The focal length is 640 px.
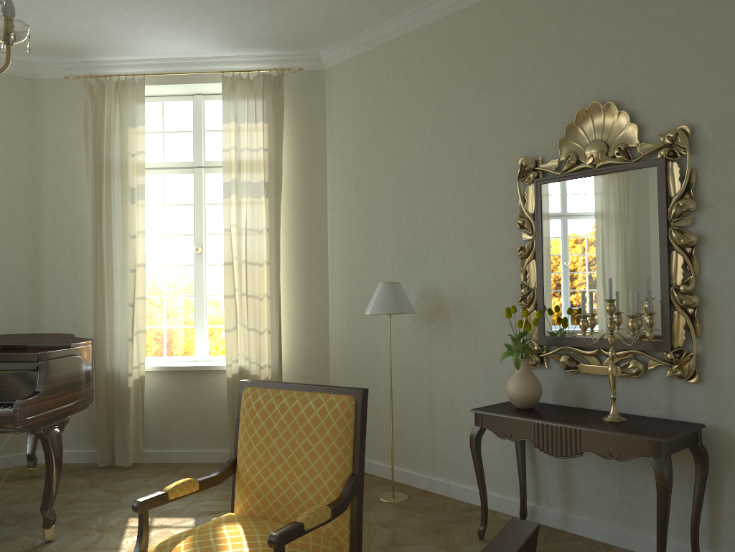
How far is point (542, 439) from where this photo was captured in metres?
3.43

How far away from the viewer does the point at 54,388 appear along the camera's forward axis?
3.84 meters

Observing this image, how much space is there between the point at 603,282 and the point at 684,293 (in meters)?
0.46

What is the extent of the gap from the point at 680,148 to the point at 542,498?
7.40 ft

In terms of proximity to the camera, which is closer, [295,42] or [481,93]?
[481,93]

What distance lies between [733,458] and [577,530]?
3.43ft

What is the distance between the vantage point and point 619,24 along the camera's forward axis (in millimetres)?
3681

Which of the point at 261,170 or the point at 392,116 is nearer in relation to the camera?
the point at 392,116

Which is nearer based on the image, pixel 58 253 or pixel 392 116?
pixel 392 116

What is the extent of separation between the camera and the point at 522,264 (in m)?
4.13

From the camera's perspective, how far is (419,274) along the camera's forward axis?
4.84m

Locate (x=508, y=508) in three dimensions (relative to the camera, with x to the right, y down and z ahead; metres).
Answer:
(0.93, 1.53, 4.20)

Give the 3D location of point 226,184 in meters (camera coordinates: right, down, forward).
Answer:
(-1.23, -0.80, 5.55)

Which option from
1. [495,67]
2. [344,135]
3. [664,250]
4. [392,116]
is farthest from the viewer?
[344,135]

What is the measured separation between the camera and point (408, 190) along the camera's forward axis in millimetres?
4933

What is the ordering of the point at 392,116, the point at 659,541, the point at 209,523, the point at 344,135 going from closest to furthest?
the point at 209,523 < the point at 659,541 < the point at 392,116 < the point at 344,135

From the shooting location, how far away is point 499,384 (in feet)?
14.1

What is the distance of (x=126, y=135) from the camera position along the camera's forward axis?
5618mm

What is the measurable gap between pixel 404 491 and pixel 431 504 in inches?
13.1

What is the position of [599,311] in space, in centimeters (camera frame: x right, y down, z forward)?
(135, 21, 370)

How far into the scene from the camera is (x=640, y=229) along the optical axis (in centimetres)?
353

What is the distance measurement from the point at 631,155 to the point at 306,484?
2551mm

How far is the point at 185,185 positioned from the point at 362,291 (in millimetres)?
2104
